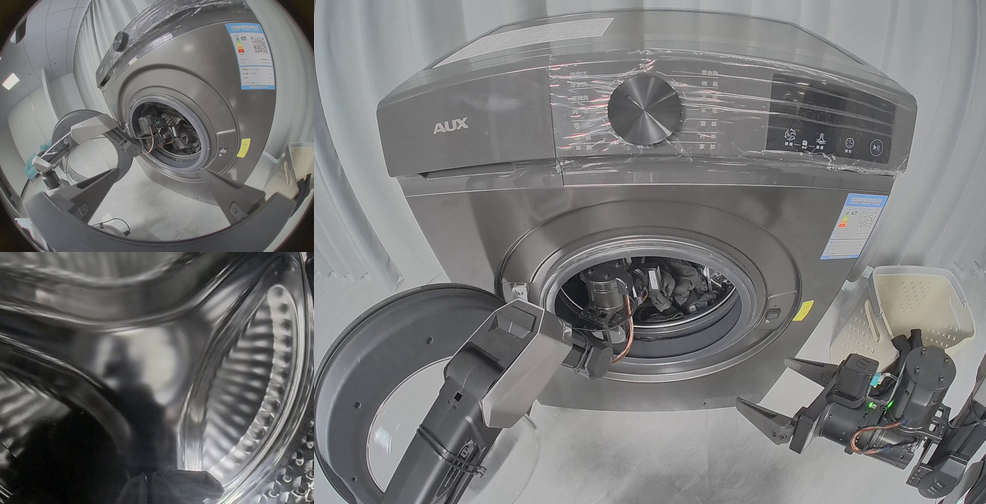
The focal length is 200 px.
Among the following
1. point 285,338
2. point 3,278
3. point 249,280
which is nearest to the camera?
point 3,278

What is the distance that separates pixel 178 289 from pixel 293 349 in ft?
0.582

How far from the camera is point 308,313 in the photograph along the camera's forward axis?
0.218 meters

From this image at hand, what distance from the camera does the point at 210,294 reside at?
0.586 feet

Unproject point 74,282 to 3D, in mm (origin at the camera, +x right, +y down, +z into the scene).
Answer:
(-70, -82, 155)

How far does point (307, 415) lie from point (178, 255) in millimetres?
249

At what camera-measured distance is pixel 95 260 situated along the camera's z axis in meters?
0.155

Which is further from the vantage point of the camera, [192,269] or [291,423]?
[291,423]

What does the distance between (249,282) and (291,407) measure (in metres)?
0.172

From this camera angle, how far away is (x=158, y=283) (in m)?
0.169

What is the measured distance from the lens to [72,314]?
0.161 meters

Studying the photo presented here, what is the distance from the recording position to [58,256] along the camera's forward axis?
148 millimetres

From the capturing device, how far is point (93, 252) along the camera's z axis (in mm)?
154

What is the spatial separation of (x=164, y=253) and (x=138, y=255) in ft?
0.079

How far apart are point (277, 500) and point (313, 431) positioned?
0.097 meters

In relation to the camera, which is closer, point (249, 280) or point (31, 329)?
point (31, 329)

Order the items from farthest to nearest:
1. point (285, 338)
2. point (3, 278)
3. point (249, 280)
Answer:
point (285, 338) > point (249, 280) > point (3, 278)

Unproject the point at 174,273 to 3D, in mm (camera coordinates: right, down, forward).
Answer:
(16, -93, 170)

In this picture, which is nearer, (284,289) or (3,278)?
(3,278)

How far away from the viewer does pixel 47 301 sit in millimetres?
154

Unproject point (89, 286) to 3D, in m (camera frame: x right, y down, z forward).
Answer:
(-0.057, -0.078, 0.158)

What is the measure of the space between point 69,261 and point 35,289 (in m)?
0.038

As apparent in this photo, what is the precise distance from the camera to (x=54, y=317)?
0.158m
